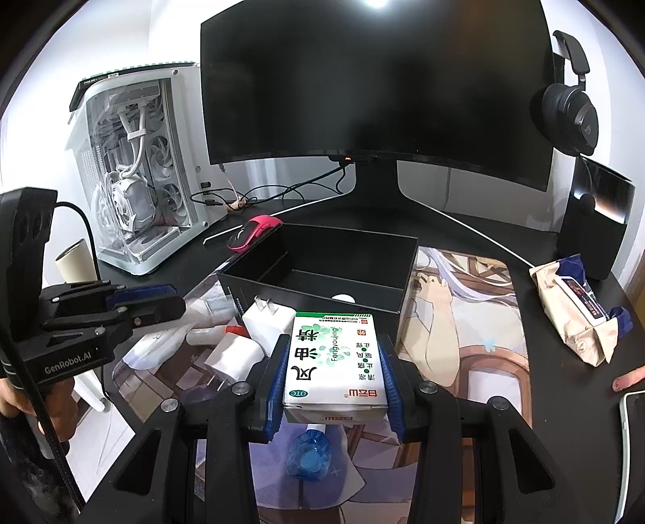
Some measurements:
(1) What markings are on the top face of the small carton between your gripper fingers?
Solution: It has large black East Asian characters, with a green band along one edge and smaller printed text.
(2) Say whether the spot at pixel (537, 314) sits closer to the lens than the spot at pixel (184, 183) does. Answer yes or no.
Solution: yes
(3) Say the depth of the light white-and-green cardboard medicine carton at (335, 363).
Solution: approx. 3.9 inches
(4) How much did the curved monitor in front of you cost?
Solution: I can't tell the monitor's price from the photo.
(5) How far is the light white-and-green cardboard medicine carton at (335, 363) located from the spot at pixel (286, 462)?
Solution: approx. 4.5 inches
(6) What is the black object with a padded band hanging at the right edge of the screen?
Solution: It is a pair of over-ear headphones.
